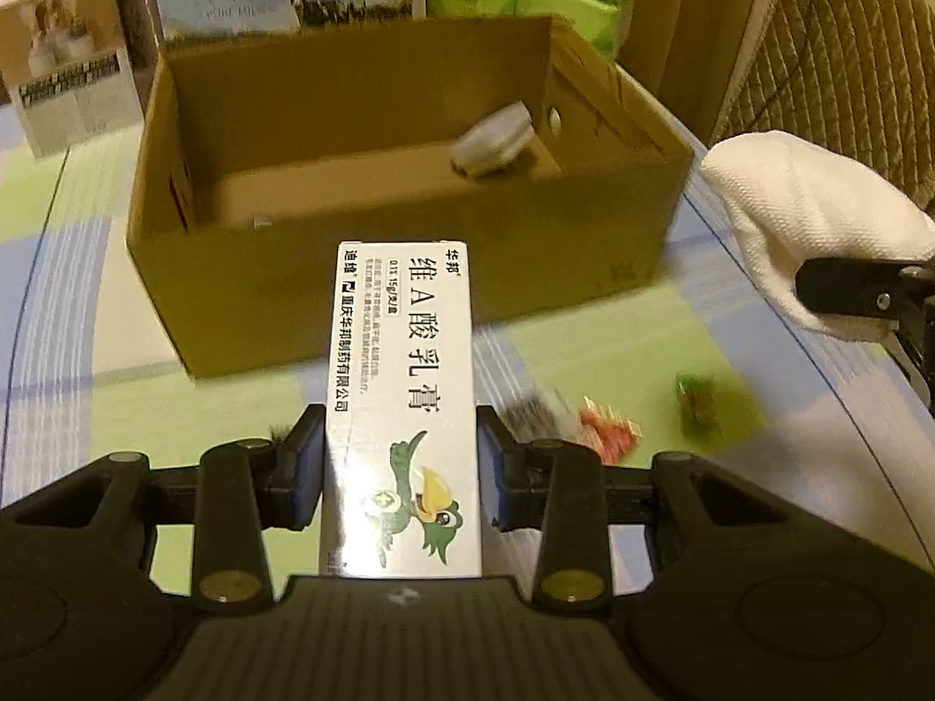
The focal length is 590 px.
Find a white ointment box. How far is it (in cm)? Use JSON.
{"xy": [401, 373], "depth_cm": 14.8}
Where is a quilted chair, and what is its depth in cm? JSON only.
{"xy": [867, 75], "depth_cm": 62.8}
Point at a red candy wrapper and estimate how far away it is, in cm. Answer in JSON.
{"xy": [607, 428], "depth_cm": 33.1}
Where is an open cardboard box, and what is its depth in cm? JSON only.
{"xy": [418, 206], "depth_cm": 29.6}
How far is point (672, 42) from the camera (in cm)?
87.0
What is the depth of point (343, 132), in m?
0.496
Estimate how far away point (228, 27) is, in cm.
56.0
